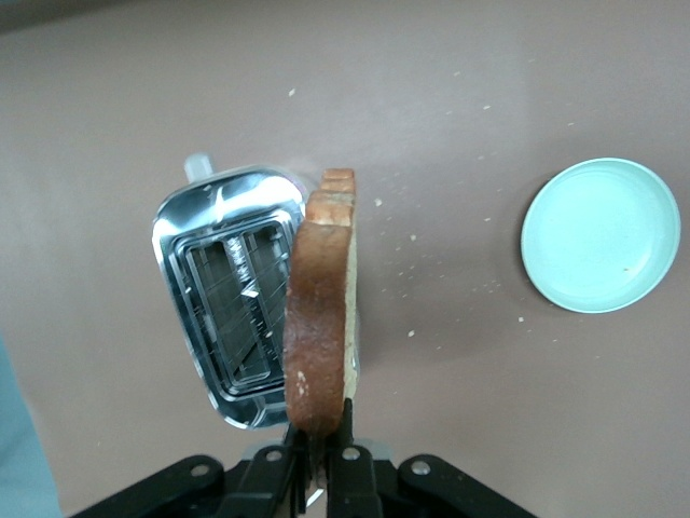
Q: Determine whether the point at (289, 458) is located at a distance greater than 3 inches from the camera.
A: Yes.
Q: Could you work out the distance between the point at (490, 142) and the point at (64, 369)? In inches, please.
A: 26.4 inches
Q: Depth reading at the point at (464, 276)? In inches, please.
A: Around 22.1 inches.
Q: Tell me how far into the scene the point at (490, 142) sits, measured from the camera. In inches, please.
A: About 20.9 inches.
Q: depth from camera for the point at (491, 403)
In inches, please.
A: The camera is 23.2 inches from the point at (491, 403).
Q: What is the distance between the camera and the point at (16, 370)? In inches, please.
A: Around 23.7 inches.
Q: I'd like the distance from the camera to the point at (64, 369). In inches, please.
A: 23.6 inches.
